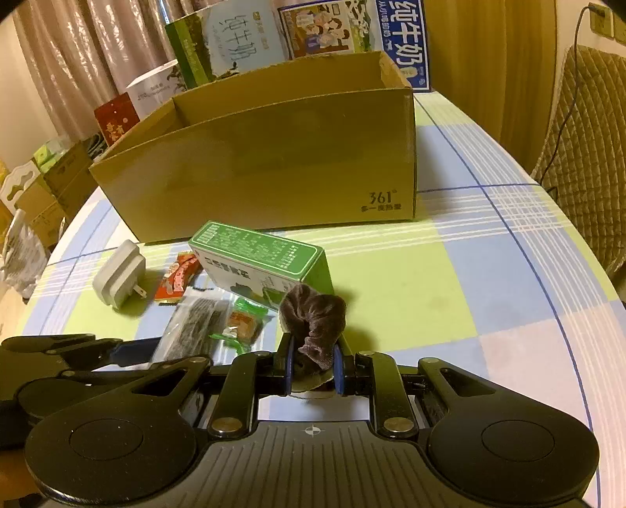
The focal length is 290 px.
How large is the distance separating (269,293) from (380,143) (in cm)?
14.3

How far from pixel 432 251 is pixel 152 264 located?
1.000 feet

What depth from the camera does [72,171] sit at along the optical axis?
3.069ft

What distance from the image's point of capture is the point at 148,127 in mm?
332

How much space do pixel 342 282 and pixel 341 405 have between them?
4.02 inches

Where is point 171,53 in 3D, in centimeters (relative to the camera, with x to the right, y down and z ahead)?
(-68.6, -106.3, 101.8)

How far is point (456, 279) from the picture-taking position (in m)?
0.217

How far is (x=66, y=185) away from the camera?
89.3 cm

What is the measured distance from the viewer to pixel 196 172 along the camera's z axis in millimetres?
246

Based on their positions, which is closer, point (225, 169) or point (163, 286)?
point (225, 169)

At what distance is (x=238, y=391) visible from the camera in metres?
0.071

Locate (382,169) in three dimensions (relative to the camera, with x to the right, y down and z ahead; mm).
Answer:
(58, -84, 228)

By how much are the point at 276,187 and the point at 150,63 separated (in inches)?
59.79

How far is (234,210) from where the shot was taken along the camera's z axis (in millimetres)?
281

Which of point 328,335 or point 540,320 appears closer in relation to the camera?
point 328,335

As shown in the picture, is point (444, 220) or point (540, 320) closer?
point (540, 320)

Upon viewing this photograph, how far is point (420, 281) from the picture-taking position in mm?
223
